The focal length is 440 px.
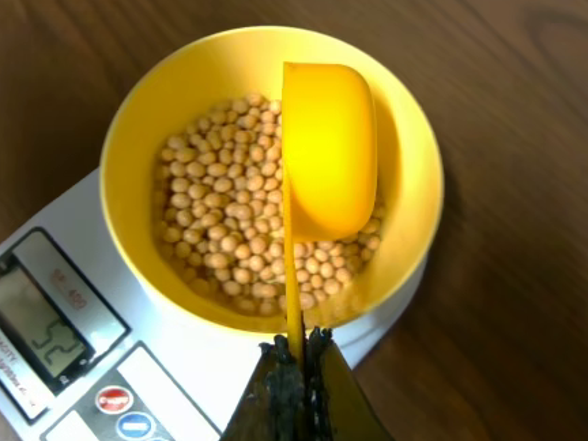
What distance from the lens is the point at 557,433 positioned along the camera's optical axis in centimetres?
21.2

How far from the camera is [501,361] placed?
0.222 metres

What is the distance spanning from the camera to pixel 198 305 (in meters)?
0.149

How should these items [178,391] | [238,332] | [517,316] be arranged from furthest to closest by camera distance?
[517,316]
[178,391]
[238,332]

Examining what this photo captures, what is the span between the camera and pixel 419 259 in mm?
151

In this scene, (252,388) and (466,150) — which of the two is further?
(466,150)

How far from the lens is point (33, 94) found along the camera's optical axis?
24.9 centimetres

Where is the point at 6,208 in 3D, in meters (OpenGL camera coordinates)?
(-0.149, 0.006, -0.225)

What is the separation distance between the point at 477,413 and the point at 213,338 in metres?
0.132

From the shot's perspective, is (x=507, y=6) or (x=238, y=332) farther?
(x=507, y=6)

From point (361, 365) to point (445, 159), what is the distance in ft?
0.417

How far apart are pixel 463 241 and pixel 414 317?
0.052m

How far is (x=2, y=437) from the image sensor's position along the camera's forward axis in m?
0.191

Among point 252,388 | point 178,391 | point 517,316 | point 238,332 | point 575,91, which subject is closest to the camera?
point 252,388

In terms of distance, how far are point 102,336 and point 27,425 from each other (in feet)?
0.150

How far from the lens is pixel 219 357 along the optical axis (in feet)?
0.616

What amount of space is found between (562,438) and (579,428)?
0.010 m

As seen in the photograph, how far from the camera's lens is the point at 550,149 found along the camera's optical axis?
26.7cm

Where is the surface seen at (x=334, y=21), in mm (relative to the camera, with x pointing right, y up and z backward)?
(26, 129, -286)

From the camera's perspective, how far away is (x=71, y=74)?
0.256 meters

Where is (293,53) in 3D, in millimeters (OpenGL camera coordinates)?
(0, 67, -178)

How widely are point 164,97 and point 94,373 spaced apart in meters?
0.119

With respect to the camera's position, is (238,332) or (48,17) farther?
(48,17)
